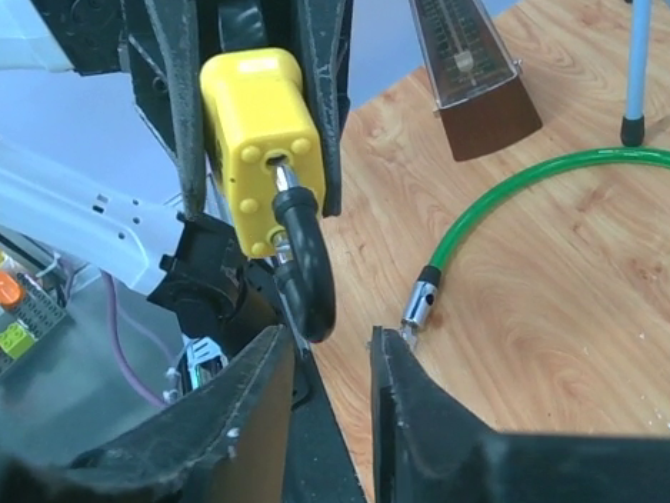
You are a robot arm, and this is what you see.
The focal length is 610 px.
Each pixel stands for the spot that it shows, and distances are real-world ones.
Straight-line distance, pixel x=25, y=290 to pixel x=527, y=283: 64 cm.
The estimated distance from pixel x=393, y=316 to pixel x=249, y=399 is 46 cm.
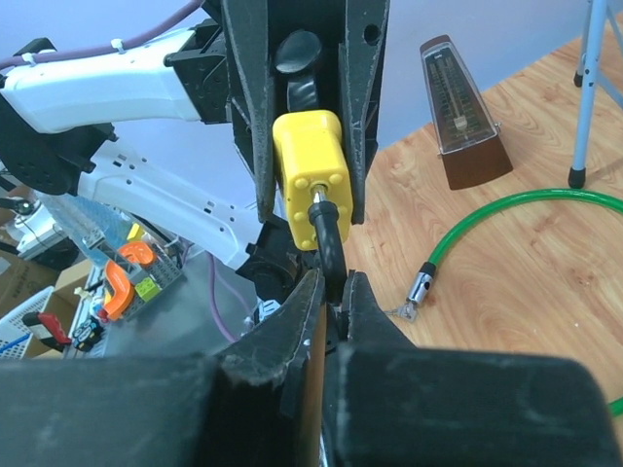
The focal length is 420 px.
Straight-line distance, pixel x=26, y=206 to pixel x=159, y=147: 74 cm.
The estimated distance from pixel x=544, y=314 to pixel x=299, y=244 is 37 cm.
